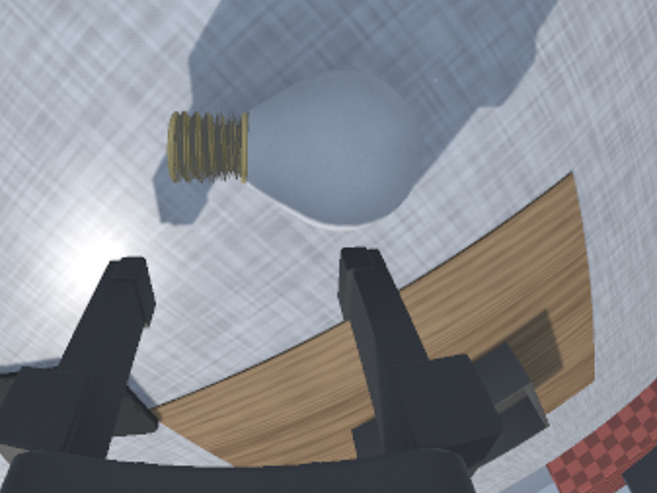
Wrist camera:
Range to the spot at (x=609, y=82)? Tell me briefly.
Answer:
Around 7.2 inches.
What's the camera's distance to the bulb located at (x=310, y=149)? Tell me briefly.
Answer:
Roughly 4.7 inches.
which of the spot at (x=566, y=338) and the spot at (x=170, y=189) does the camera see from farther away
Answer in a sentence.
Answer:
The spot at (x=566, y=338) is further away.
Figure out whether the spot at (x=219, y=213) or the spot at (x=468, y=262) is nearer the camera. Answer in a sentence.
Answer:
The spot at (x=219, y=213) is closest.
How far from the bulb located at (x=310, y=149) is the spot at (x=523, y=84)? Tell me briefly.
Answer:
Around 4.9 inches, point to point.
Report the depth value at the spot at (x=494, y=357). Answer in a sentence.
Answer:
Its depth is about 10.7 inches.
